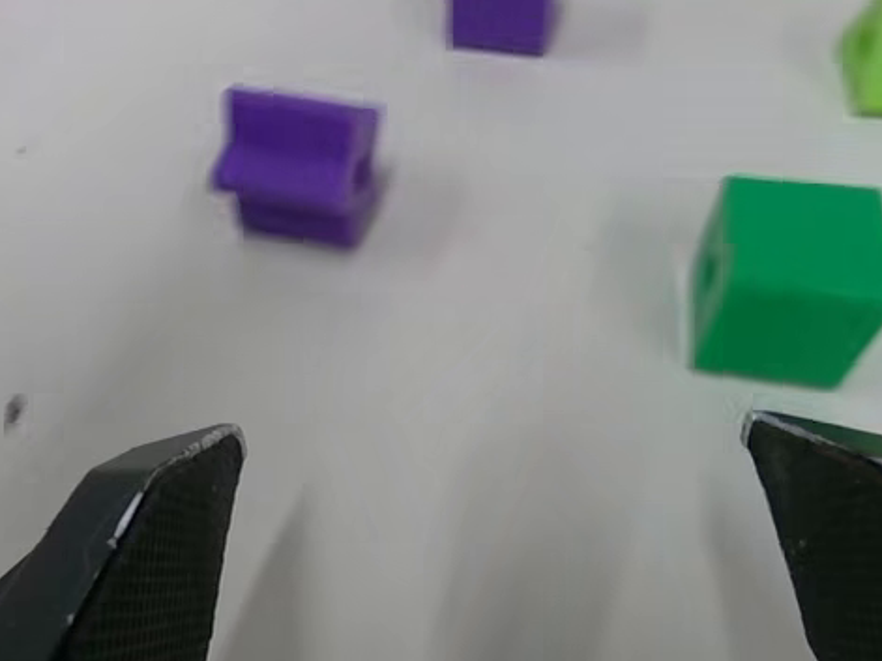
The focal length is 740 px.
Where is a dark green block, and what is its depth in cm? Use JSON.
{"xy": [796, 279], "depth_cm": 12.5}
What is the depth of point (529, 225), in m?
0.175
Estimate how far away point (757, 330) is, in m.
0.134
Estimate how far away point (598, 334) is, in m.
0.155
